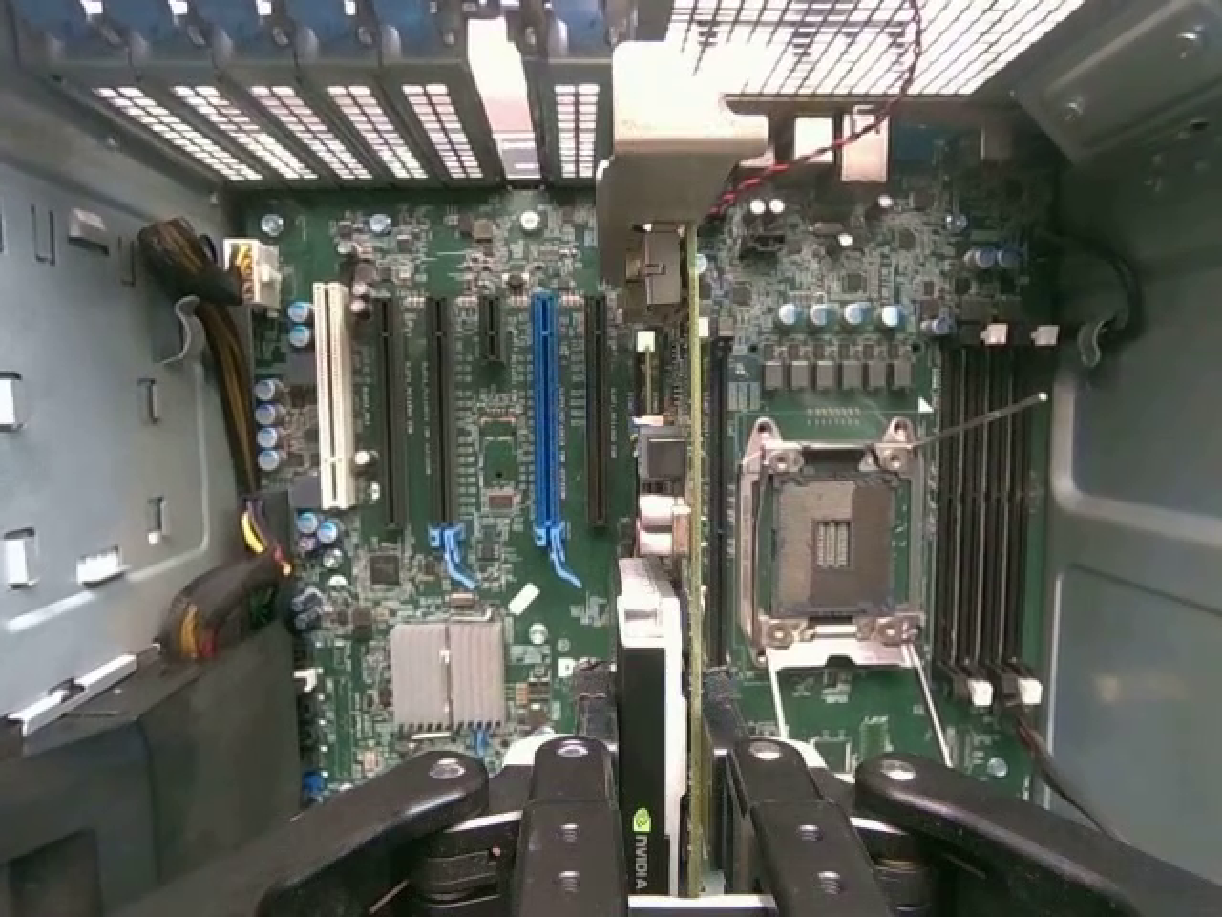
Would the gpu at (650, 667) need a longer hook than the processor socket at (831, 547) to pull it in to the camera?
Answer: no
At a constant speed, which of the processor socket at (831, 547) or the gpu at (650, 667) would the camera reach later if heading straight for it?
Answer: the processor socket
